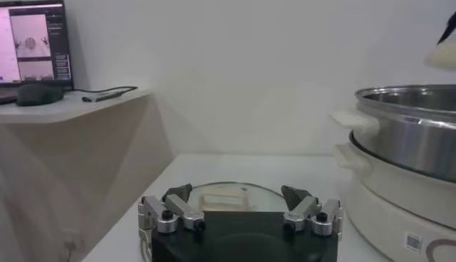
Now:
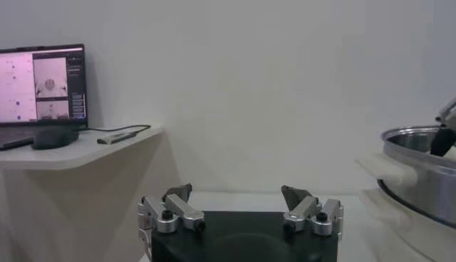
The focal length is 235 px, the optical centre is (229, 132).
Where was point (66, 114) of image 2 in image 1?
[50, 76]
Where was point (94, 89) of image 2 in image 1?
[78, 49]
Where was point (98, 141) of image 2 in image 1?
[83, 99]
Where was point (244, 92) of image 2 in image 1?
[230, 53]
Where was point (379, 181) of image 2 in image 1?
[350, 135]
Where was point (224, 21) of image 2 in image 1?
out of view
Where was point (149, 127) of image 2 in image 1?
[136, 88]
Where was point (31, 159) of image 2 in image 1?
[17, 113]
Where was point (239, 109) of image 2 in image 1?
[225, 71]
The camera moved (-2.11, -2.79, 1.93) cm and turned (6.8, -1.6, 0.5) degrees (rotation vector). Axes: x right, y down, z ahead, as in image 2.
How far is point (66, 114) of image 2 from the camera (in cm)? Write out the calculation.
In image 1: (50, 76)
Lens distortion: small
Without the rotation = (50, 76) rotated by (-6.8, 1.6, -0.5) degrees = (63, 107)
Disparity in y = 107 − 114 = -7 px, too small to triangulate
Depth ≈ 71.0 cm
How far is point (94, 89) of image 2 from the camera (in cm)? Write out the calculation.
In image 1: (78, 49)
Lens distortion: small
Without the rotation = (78, 49) rotated by (-6.8, 1.6, -0.5) degrees = (91, 82)
Disparity in y = 82 − 89 = -7 px, too small to triangulate
Depth ≈ 73.2 cm
